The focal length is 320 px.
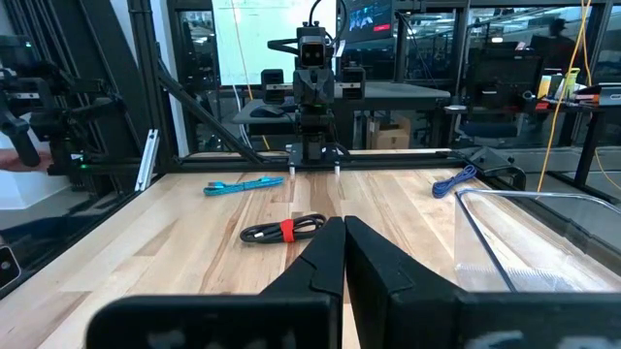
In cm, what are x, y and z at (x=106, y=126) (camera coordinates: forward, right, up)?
(263.2, -179.0, 40.0)

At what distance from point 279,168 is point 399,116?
277.4 centimetres

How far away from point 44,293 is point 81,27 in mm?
2899

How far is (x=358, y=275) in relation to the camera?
0.08 meters

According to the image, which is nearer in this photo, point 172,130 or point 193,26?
point 172,130

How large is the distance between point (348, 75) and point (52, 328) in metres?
0.55

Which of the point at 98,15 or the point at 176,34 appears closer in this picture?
the point at 98,15

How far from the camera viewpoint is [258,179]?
68.5 cm

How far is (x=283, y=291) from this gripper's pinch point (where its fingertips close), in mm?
53

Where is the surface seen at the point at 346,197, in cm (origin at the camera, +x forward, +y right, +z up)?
(62.4, 5.9, -4.7)

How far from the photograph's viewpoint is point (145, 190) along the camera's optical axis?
66.5 centimetres

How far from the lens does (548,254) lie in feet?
1.42

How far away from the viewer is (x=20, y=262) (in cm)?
40.6

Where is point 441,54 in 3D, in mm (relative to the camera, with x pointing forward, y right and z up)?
(3314, 1312, 1265)

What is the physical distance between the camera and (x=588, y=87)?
92.32 inches

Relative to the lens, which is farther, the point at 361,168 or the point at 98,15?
the point at 98,15

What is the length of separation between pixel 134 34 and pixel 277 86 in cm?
36.9

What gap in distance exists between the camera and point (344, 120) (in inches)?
45.95

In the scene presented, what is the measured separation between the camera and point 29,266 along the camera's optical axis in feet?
1.32

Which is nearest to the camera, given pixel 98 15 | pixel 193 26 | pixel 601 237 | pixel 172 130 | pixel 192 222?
pixel 601 237

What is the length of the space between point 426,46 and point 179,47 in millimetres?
2660

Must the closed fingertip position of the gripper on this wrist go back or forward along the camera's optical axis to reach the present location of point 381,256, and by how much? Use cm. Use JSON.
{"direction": "back", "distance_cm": 3.6}

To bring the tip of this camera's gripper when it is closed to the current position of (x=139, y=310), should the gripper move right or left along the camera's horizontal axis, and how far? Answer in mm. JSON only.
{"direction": "left", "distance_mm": 30}

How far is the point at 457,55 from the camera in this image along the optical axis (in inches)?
130.04

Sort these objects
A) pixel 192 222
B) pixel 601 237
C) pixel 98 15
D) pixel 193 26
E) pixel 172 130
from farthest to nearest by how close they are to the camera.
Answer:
1. pixel 193 26
2. pixel 98 15
3. pixel 172 130
4. pixel 192 222
5. pixel 601 237

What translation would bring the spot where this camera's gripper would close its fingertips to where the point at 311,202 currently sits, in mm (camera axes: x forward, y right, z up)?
(496, -21, -36)

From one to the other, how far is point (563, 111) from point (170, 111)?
8.854 ft
